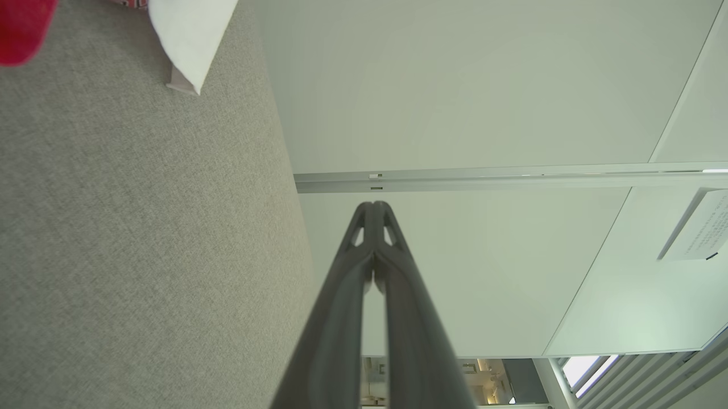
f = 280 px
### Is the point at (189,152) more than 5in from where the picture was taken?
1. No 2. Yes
2

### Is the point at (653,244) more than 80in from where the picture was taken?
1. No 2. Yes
1

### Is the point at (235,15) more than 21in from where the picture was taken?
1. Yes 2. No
2

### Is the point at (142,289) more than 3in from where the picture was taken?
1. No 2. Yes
2

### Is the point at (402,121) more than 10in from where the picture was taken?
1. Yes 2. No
1

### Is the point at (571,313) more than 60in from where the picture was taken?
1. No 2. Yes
1

